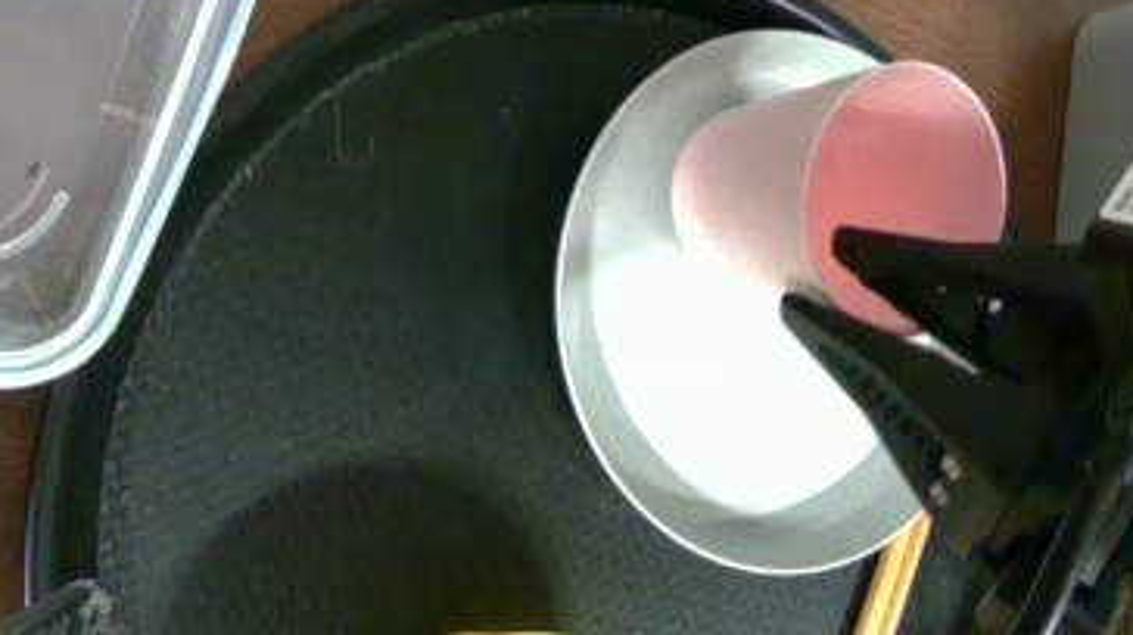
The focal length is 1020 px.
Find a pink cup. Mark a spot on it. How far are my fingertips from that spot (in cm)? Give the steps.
Where the fingertips would meet: at (617, 633), depth ≈ 9.5 cm
Pink cup: at (866, 150), depth ≈ 29.9 cm
Ahead = object depth - fingertip depth = 29.9 - 9.5 = 20.4 cm
Right of the fingertips ≈ 7.2 cm
Down from the fingertips ≈ -7.1 cm
Straight-line distance = √(ahead² + right² + down²) = √(20.4² + 7.2² + (-7.1)²) = 22.8 cm
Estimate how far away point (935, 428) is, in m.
0.232
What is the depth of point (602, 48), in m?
0.344
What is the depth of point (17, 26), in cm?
26.1
